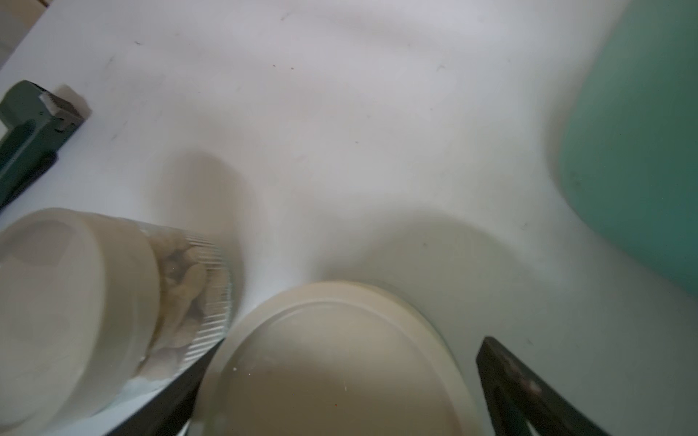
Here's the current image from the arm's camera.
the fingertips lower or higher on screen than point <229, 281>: lower
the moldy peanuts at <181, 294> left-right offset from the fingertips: left 8.1 cm
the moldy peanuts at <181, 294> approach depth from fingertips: 2.2 cm
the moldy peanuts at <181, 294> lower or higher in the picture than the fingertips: higher
